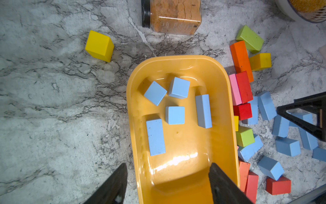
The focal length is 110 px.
Prompt: Please estimate how far the yellow tray at [130, 105] lies ahead of the gripper tips along its pointing axis. Reply in plain English.
Response: Approximately 7.2 centimetres.

Prompt: Checking alignment with the yellow tray at [130, 105]: does the arm go left or right? Reply in plain English.
Response: Going by the photo, left.

Prompt: With 6 centimetres more along my pointing direction, would I still be short of the yellow cube at [99, 46]?
Response: Yes

Prompt: From the jaws, how far left or right is the yellow cube at [99, 46]? Reply in plain English.
Response: For the yellow cube at [99, 46]: 10.3 centimetres left.

Prompt: From the wrist camera's point of view, how high or low is the yellow tray at [130, 105] relative to the gripper's aim? Reply in plain English.
Response: Just 1.7 centimetres up.

